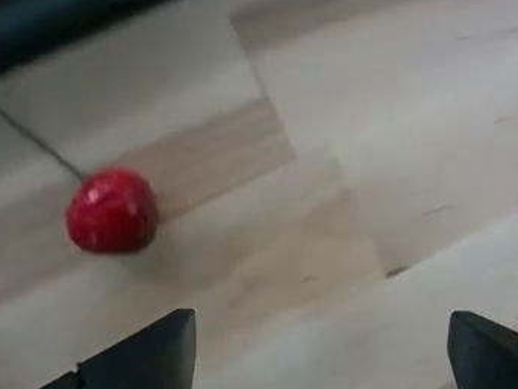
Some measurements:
Query: Distance of the red berry from the lens (centimetres)?
Result: 11.7 centimetres
Query: What's the minimum gripper opening that fits around the red berry (centimetres)?
Result: 2.1 centimetres
